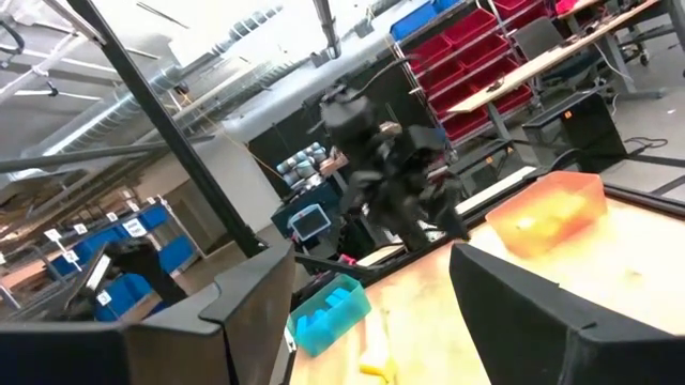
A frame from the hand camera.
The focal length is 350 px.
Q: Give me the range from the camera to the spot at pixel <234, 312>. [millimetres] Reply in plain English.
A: The spot at pixel <234, 312> sits 61 mm from the camera.
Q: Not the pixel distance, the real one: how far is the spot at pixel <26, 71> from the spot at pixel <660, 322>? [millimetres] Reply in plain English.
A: From the spot at pixel <26, 71> to the spot at pixel <660, 322> it is 4236 mm.
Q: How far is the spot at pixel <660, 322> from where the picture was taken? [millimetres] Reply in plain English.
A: The spot at pixel <660, 322> lies at roughly 394 mm from the camera.
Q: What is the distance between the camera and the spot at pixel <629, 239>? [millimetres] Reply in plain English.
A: The z-distance from the camera to the spot at pixel <629, 239> is 529 mm.
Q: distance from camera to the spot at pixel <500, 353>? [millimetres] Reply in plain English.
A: Measured from the camera, the spot at pixel <500, 353> is 79 mm away.
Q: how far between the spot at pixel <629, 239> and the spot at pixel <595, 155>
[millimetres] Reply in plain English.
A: The real-world distance between the spot at pixel <629, 239> and the spot at pixel <595, 155> is approximately 2330 mm.
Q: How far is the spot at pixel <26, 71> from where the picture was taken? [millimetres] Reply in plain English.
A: The distance from the camera to the spot at pixel <26, 71> is 2980 mm.
